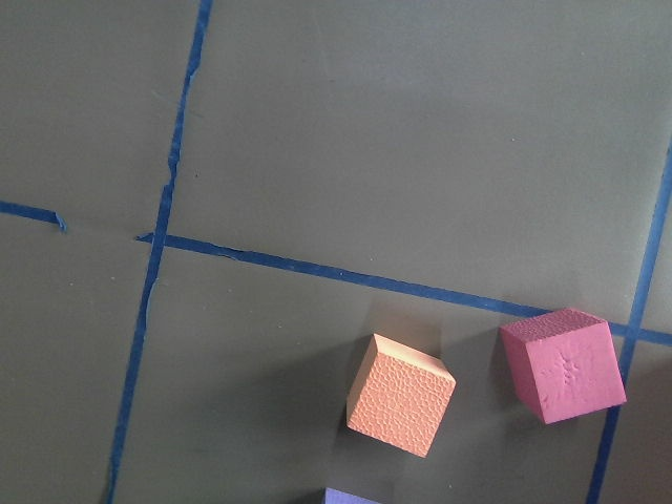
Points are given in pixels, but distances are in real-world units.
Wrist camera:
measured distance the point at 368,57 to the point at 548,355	26.8cm.
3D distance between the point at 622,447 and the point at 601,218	19.1cm.
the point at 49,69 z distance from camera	40.0cm.
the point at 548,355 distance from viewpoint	34.3cm.
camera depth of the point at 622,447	40.2cm.
